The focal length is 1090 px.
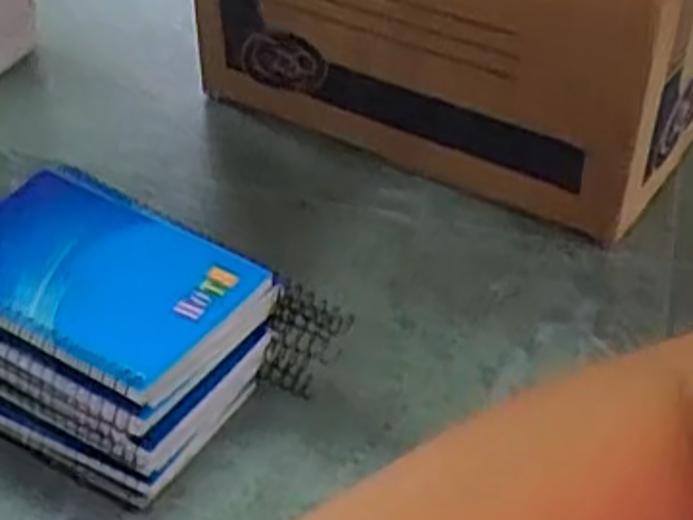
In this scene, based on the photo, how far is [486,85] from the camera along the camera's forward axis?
550 mm

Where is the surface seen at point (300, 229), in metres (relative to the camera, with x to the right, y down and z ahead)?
(-0.024, -0.016, 0.569)

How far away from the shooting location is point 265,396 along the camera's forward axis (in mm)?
488

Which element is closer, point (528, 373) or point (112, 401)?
point (112, 401)

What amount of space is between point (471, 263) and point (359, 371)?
9.7cm

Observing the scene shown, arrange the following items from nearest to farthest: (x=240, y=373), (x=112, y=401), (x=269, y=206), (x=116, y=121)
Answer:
(x=112, y=401) → (x=240, y=373) → (x=269, y=206) → (x=116, y=121)

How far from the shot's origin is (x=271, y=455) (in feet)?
1.517

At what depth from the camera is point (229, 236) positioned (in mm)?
582

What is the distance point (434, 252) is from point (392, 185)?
62mm

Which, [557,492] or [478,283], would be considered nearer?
[557,492]

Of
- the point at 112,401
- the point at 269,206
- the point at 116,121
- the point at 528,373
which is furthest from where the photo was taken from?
the point at 116,121

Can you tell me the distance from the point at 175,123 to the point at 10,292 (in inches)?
9.06

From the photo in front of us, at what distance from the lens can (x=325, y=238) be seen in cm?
56.4

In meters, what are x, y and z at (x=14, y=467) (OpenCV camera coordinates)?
(-0.141, 0.088, 0.458)

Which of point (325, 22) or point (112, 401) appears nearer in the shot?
point (112, 401)

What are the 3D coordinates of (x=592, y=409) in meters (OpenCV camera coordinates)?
(0.068, 0.041, 0.304)

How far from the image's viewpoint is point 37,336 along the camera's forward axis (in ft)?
1.362

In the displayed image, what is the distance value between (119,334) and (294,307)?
7.8 centimetres

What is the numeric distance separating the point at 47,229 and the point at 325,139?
8.34 inches

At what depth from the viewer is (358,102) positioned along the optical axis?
2.003 feet

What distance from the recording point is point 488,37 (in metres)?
0.522

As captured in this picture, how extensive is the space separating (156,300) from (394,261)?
16.1cm

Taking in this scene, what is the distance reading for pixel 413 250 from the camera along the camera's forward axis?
0.563m
